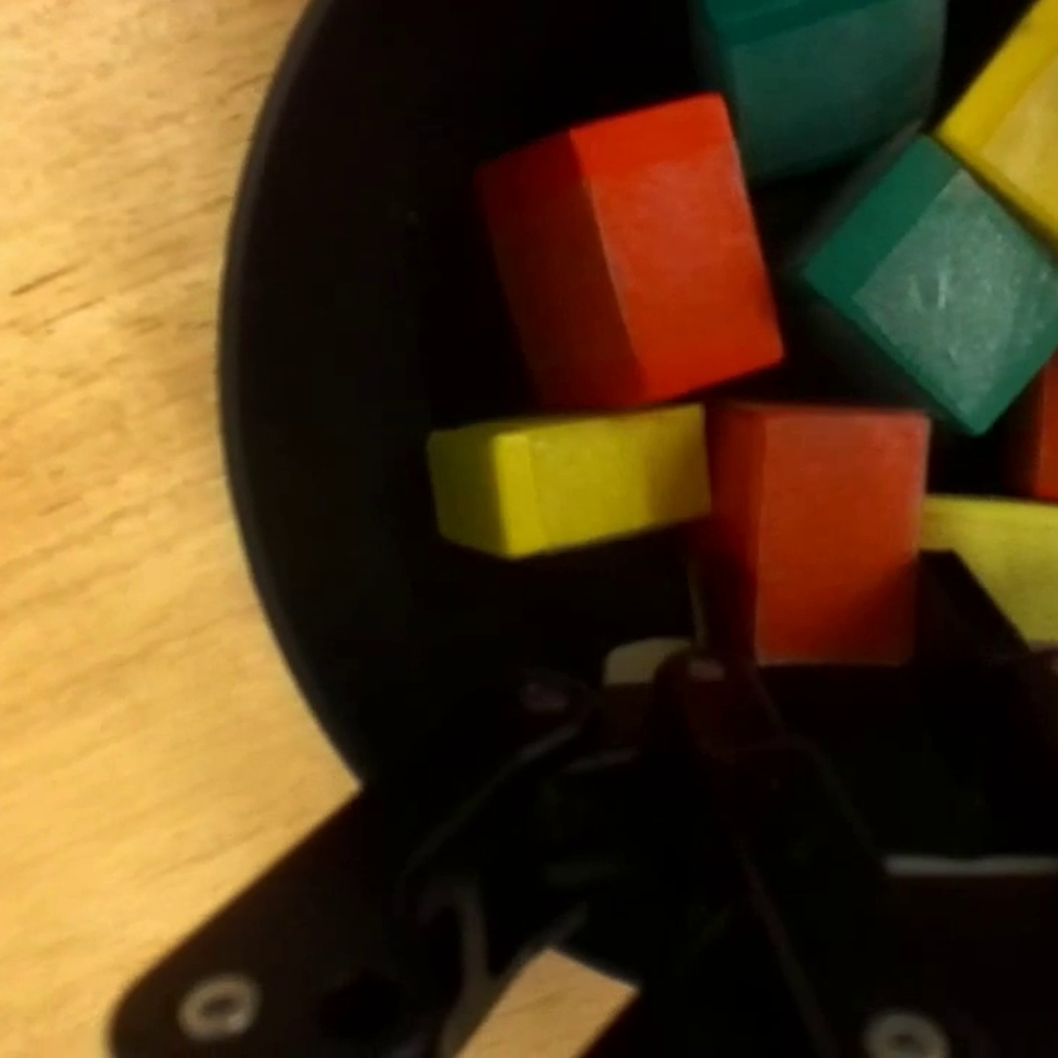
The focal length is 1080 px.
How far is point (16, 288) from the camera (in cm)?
18.0
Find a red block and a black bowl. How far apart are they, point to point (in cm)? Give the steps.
Red block: pixel (830, 535), depth ~ 15.5 cm
Black bowl: pixel (332, 369), depth ~ 15.0 cm
Offset in the image plane ~ 7.4 cm
Depth offset = 15.5 - 15.0 = 0.5 cm
Straight-line distance = sqrt(offset in the image plane**2 + depth offset**2) = sqrt(7.4**2 + 0.5**2) = 7.4 cm
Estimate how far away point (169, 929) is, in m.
0.202
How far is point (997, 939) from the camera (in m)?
0.087
